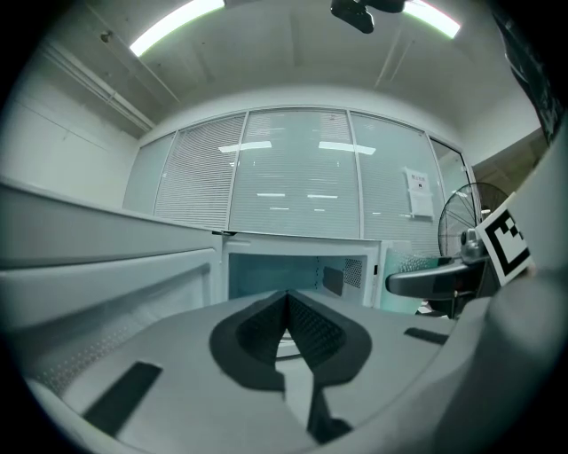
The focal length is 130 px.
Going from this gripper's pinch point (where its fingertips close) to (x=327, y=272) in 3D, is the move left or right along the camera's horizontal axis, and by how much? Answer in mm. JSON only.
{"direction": "right", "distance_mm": 130}

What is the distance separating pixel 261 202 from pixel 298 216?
12.66 inches

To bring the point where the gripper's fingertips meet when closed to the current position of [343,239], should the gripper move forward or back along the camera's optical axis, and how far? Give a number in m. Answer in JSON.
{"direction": "forward", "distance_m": 0.137}

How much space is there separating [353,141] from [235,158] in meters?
1.122

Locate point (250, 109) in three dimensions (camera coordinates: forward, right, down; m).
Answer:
(1.192, -0.380, -1.312)

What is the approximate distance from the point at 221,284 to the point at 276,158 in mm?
1145

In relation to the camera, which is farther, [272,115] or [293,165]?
[272,115]

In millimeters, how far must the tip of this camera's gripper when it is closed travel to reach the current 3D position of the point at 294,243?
116

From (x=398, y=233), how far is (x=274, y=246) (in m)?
1.209

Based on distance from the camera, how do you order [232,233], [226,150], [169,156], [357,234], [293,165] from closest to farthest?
[232,233] < [357,234] < [293,165] < [226,150] < [169,156]

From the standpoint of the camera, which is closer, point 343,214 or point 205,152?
point 343,214

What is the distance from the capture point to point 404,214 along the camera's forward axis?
3.073 feet

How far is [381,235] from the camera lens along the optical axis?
3.087ft

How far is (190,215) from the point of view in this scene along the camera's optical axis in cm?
113.4

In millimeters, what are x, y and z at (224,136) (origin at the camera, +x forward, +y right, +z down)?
(1206, -651, -973)

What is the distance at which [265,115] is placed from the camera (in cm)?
118.5

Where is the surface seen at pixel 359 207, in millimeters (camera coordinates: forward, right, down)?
(977, 597, -154)

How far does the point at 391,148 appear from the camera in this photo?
3.299 ft

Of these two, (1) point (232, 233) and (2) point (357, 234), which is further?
(2) point (357, 234)

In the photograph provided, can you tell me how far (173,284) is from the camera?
89 mm

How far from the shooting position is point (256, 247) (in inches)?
8.18

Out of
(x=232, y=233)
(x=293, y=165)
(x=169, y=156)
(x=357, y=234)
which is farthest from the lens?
(x=169, y=156)

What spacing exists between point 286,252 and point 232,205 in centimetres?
100.7

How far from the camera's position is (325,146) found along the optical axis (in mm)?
1064

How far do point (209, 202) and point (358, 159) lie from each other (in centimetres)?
139.5

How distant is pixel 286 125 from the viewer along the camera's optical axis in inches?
44.69

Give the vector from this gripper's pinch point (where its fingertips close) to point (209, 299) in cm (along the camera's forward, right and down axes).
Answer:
(3.0, -10.1, 3.6)
